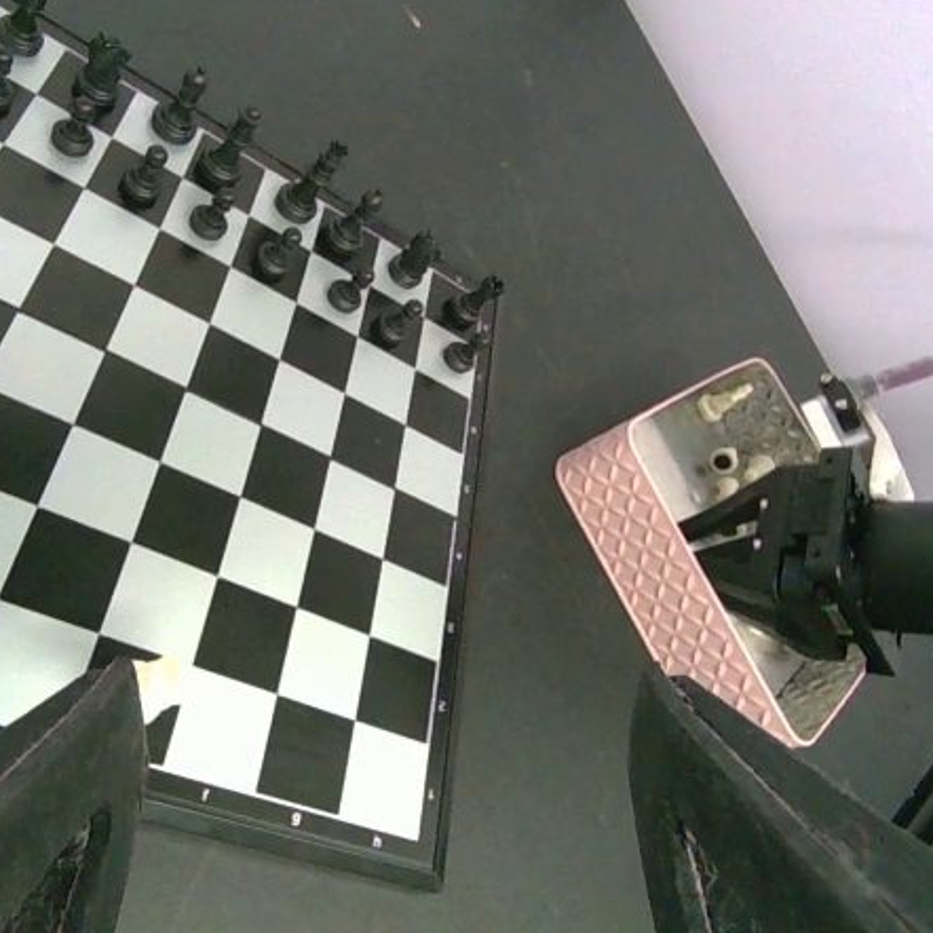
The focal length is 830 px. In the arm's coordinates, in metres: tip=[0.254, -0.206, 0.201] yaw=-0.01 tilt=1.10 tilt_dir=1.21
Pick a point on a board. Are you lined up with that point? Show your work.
Board: at (60, 446)
Spot straight below the gripper: (31, 832)
Error right in the image ≈ -0.017 m, after correcting for the viewing angle (in raw pixels, the point is right of the landing spot)
Error up in the image ≈ 0.115 m
Image right, in the arm's axes = (cos(yaw), sin(yaw)) = (cos(-0.01), sin(-0.01)) = (1.000, -0.010)
Image up, in the arm's axes = (-sin(yaw), cos(yaw)) = (0.010, 1.000)
Move = error right * image right + error up * image up = -0.017 * (1.000, -0.010) + 0.115 * (0.010, 1.000) = (-0.016, 0.115) m
Goal = tip + move = (0.254, -0.206) + (-0.016, 0.115) = (0.238, -0.091) m
Length of the move = sqrt((-0.016)^2 + 0.115^2) = 0.116 m
Lined up (within 0.02 m)? 0.116 >= 0.02, so no
